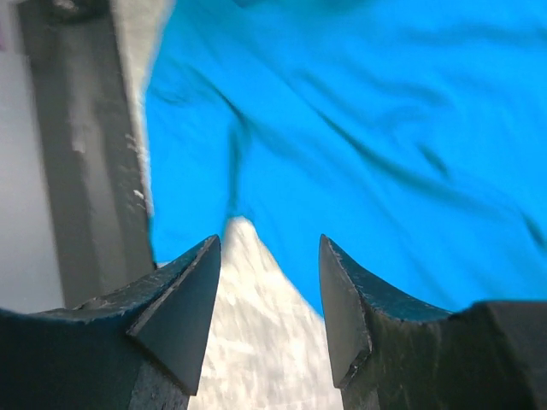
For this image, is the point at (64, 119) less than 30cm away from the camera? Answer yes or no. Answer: no
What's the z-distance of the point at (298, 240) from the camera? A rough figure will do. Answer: approx. 32cm
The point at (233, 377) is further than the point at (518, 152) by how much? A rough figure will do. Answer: approx. 5cm
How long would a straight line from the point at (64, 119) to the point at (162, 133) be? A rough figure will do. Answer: approx. 13cm
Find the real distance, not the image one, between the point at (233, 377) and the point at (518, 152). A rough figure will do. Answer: approx. 34cm
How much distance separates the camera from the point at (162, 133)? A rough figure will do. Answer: approx. 36cm
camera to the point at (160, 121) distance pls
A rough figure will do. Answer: approx. 36cm
